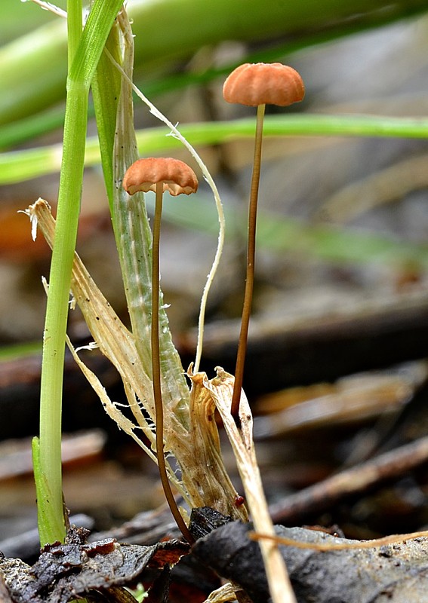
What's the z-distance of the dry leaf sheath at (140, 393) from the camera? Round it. 15 centimeters.
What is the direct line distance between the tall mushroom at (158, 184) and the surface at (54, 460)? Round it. 4 centimeters.
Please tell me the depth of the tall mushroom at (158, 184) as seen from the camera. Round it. 14 centimeters.
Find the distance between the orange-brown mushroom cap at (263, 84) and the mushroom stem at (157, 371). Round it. 4 centimeters.
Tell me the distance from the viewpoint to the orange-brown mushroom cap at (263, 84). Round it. 14 centimeters.
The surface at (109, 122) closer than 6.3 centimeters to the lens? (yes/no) No.
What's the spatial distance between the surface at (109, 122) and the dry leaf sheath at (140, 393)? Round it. 4 centimeters.
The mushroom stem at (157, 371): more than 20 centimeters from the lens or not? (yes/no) No.
